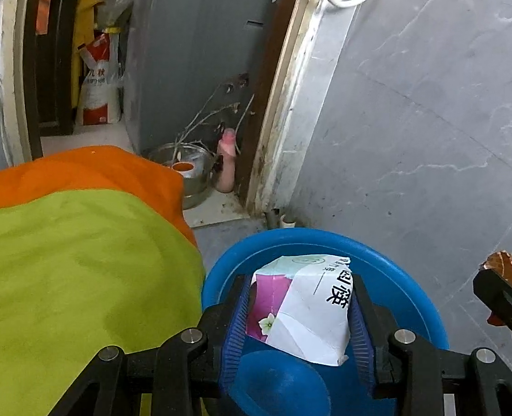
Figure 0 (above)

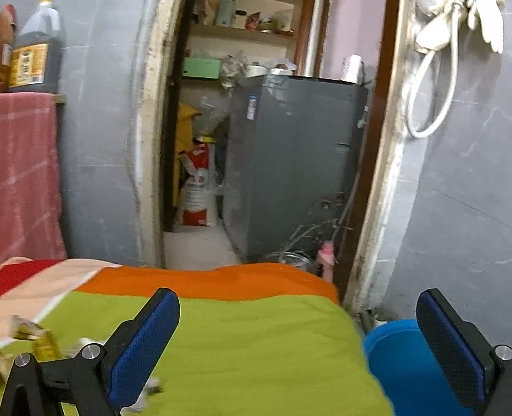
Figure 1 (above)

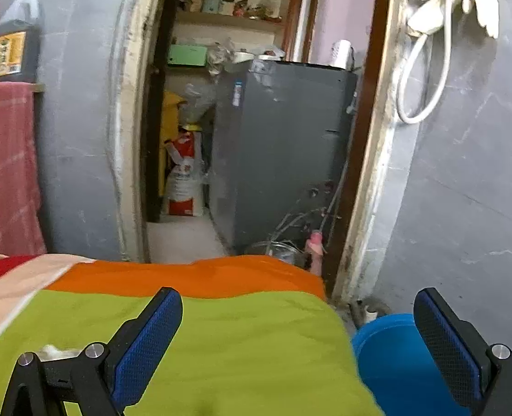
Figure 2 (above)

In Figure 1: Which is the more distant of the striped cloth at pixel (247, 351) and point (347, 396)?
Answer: Looks like the striped cloth at pixel (247, 351).
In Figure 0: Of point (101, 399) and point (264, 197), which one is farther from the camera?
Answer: Point (264, 197) is further.
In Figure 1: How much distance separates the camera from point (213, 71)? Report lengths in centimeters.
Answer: Looks like 163.7 centimeters.
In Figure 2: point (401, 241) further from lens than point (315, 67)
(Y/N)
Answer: N
